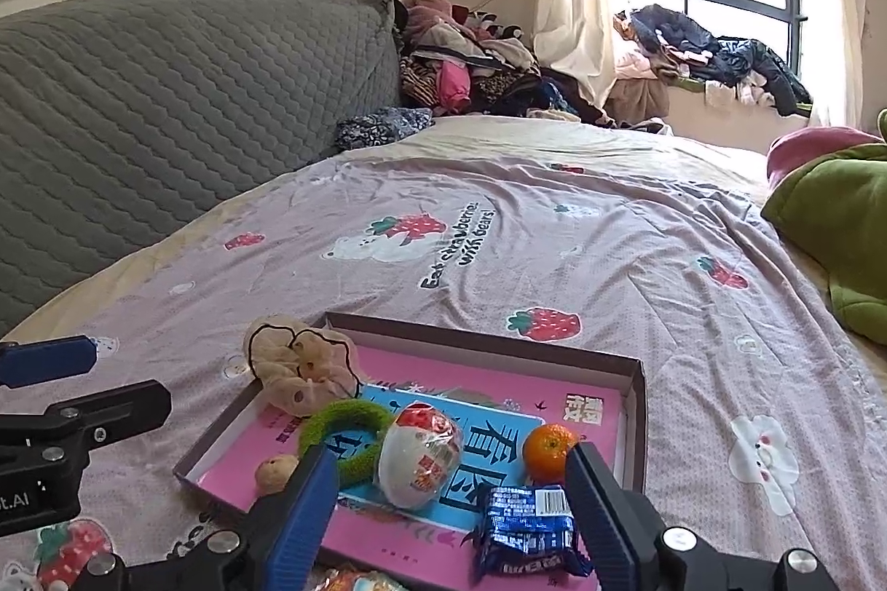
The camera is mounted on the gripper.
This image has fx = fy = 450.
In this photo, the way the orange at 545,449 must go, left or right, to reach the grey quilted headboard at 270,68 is left.
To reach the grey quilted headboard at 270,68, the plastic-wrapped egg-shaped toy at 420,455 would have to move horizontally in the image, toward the left.
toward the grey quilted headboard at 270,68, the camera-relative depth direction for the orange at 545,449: farther
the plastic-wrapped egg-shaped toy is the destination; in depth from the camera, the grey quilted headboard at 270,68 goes closer
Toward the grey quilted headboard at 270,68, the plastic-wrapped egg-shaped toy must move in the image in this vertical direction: up.
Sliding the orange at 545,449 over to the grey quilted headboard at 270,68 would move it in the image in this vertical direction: up.
